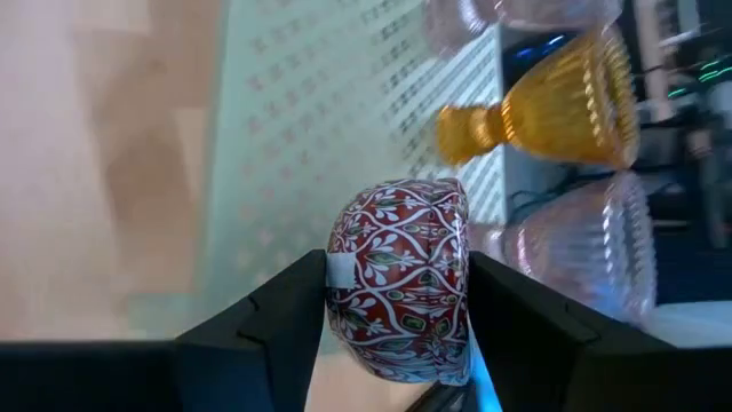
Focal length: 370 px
### How much is the width of the red patterned holder (m)? Just the number.
0.035

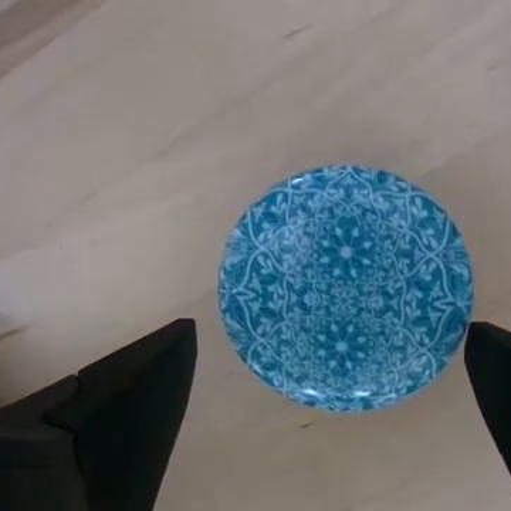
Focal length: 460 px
### How much is the width of the blue patterned candle stick holder (m)? Just the number.
0.063

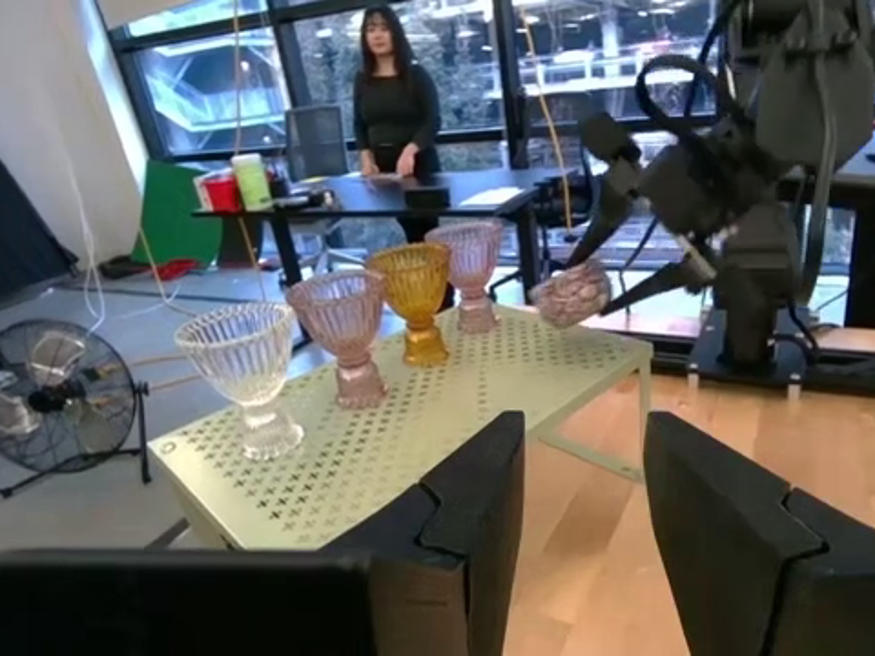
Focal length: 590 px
### How much is the width of the holder (m)? Just the number.
0.042

